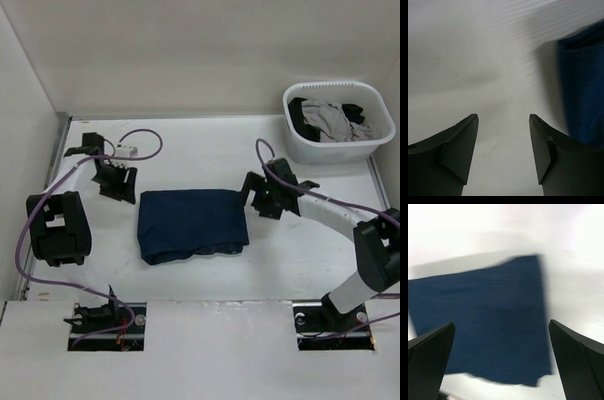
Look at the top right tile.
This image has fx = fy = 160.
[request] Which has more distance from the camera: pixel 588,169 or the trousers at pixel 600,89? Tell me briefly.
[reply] Looks like the trousers at pixel 600,89.
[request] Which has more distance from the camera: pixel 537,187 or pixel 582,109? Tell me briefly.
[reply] Looks like pixel 537,187.
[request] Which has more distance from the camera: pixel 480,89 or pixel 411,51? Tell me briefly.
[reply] Looks like pixel 480,89.
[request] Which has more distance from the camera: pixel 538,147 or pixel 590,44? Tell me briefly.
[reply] Looks like pixel 590,44.
